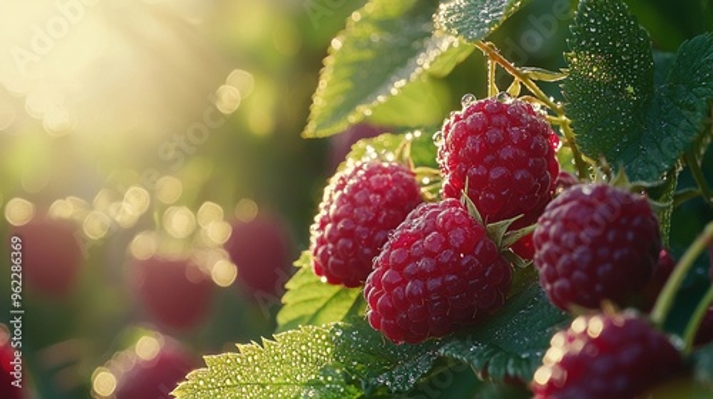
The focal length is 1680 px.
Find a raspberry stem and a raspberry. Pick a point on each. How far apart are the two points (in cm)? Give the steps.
Raspberry stem: pixel (538, 94), depth: about 25.4 cm
Raspberry: pixel (435, 275), depth: about 23.7 cm
Offset across the image: about 3.1 cm
Depth offset = 25.4 - 23.7 = 1.7 cm
Straight-line distance = sqrt(offset across the image^2 + depth offset^2) = sqrt(3.1^2 + 1.7^2) = 3.5 cm
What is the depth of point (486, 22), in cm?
24.2
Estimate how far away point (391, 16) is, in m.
0.325
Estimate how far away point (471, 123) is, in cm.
24.5
